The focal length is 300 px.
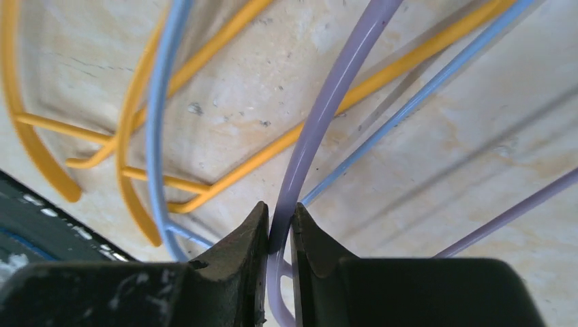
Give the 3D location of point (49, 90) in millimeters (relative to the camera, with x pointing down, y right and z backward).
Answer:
(-48, -156, -189)

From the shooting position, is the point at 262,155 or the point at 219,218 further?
the point at 219,218

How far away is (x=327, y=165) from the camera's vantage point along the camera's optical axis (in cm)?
17.7

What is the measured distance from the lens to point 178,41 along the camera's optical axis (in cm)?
14.2

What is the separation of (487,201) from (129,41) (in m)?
0.221

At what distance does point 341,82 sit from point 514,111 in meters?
0.100

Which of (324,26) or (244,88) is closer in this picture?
(324,26)

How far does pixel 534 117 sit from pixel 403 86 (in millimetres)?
64

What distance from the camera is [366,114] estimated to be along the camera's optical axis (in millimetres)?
157

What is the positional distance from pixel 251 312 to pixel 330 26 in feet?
0.412

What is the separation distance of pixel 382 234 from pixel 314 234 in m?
0.112

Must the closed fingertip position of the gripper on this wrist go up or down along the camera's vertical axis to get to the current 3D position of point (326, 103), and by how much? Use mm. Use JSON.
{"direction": "up", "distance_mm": 42}

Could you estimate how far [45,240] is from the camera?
27.1 centimetres

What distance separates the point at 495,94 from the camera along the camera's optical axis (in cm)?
14.0

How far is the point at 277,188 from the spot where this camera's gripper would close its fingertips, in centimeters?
4.4

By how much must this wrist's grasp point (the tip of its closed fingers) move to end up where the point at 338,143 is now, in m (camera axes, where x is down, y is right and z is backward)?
(-0.033, 0.032, -0.019)

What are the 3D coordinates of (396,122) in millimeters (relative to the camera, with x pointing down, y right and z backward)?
(-23, 57, -156)

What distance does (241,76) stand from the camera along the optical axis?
0.160m

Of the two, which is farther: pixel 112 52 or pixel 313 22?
pixel 112 52

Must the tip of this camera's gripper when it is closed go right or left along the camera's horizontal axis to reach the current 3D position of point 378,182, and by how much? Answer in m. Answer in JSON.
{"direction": "right", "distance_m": 0.057}

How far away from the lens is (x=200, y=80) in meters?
0.165

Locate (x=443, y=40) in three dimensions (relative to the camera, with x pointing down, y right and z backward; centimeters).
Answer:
(-5.6, 6.9, -13.1)

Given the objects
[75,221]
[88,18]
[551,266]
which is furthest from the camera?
[75,221]

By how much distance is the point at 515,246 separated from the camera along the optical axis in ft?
0.588

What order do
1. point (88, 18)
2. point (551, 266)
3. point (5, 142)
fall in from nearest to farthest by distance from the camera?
point (88, 18) < point (551, 266) < point (5, 142)

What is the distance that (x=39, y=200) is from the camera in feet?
0.815

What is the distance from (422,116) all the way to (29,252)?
358 mm
